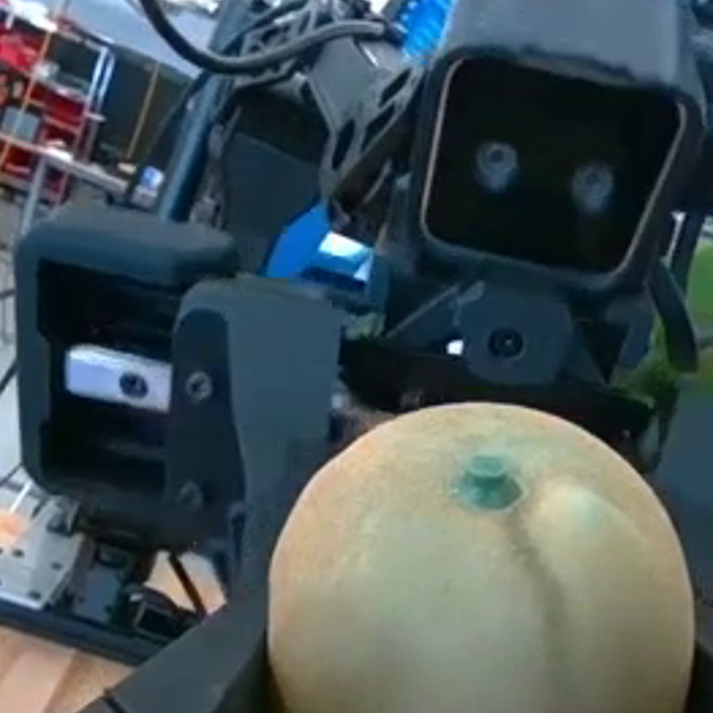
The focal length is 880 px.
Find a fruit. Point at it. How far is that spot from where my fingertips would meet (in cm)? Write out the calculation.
Where the fingertips would meet: pixel (464, 625), depth ≈ 11.0 cm
Fruit: pixel (480, 613), depth ≈ 8.0 cm
Forward = object depth − fingertip depth = 8.0 − 11.0 = -3.0 cm
Right of the fingertips ≈ -0.1 cm
Down from the fingertips ≈ -0.6 cm
Straight-line distance = √(forward² + right² + down²) = √((-3.0)² + (-0.1)² + (-0.6)²) = 3.1 cm
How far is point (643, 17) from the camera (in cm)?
15.6
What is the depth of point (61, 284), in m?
0.168
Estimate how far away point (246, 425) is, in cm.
14.7
